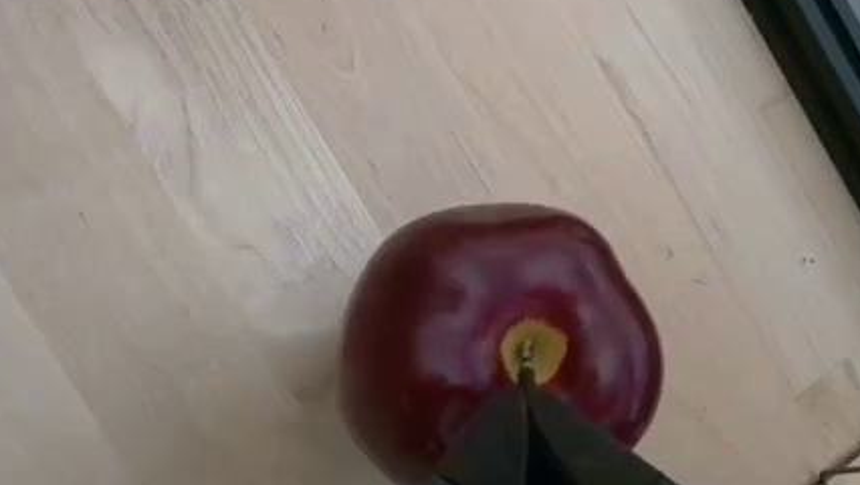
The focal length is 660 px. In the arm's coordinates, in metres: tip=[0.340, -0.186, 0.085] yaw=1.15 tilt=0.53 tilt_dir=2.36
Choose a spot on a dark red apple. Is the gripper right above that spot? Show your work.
Dark red apple: pixel (493, 281)
Spot straight below the gripper: (443, 405)
Error right in the image ~ -0.004 m
Error up in the image ~ 0.023 m
Image right, in the arm's axes = (cos(yaw), sin(yaw)) = (cos(1.15), sin(1.15)) = (0.408, 0.913)
Image up, in the arm's axes = (-sin(yaw), cos(yaw)) = (-0.913, 0.408)
Move = error right * image right + error up * image up = -0.004 * (0.408, 0.913) + 0.023 * (-0.913, 0.408) = (-0.023, 0.006) m
New position = tip + move = (0.340, -0.186) + (-0.023, 0.006) = (0.317, -0.180) m
Length of the move = sqrt((-0.023)**2 + 0.006**2) = 0.024 m
Lined up (within 0.02 m)? 0.024 >= 0.02, so no
